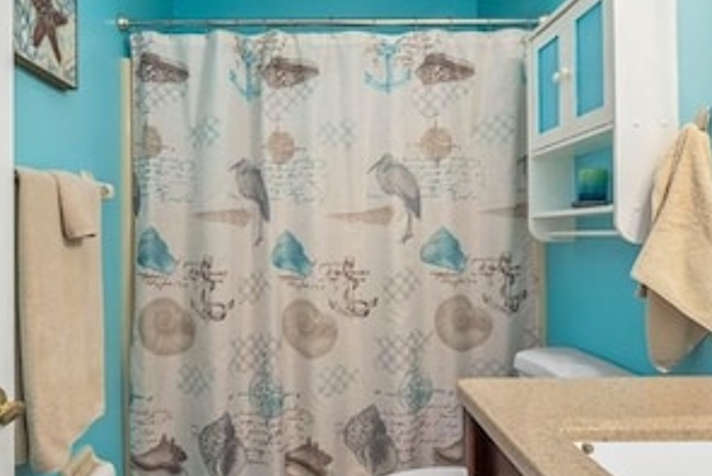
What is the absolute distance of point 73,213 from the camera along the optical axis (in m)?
1.18

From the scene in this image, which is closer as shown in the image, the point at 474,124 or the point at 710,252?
the point at 710,252

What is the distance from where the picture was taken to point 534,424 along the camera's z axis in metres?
0.90

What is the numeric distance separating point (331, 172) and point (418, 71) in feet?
1.47

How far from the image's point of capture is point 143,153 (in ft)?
6.12

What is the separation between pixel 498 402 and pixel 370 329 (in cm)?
97

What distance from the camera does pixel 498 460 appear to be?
0.98 metres

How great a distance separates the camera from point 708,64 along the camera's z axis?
1.21 meters

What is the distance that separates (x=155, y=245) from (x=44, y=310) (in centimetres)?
78

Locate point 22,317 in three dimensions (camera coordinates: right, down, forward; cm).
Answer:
(-65, 15, 108)

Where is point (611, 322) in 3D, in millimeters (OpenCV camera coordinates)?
(665, 220, 1566)

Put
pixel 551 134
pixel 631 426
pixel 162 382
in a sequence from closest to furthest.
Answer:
pixel 631 426
pixel 551 134
pixel 162 382

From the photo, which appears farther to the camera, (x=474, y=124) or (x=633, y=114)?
(x=474, y=124)

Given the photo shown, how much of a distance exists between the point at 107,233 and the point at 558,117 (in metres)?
1.35

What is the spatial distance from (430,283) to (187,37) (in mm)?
1160

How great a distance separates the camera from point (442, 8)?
9.07ft

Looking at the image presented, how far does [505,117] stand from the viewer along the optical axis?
1962 millimetres

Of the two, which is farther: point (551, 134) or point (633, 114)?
point (551, 134)

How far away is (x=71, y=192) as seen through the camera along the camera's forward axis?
1188mm

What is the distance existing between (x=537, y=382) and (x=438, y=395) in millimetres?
896

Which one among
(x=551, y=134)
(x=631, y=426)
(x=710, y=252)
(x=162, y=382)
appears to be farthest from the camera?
(x=162, y=382)

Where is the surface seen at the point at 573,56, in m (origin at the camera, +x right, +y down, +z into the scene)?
(0.53, -0.45, 1.45)

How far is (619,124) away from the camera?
127 cm
